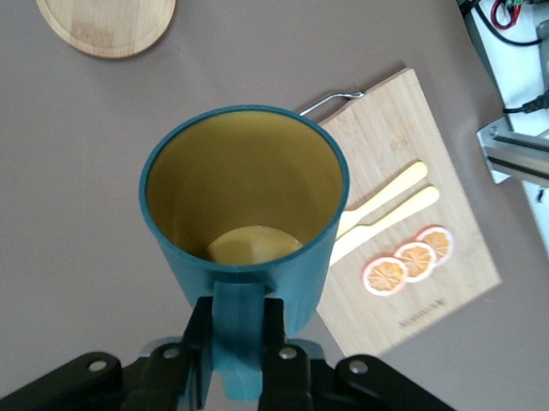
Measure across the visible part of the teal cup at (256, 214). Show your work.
Real size ≈ 10.3 cm
Edge pixels: (209, 112), (306, 322)
Apparent size = √((306 - 209)² + (322 - 112)²) = 231 px
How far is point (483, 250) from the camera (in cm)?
55.5
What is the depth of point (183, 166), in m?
0.186
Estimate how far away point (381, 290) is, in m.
0.542
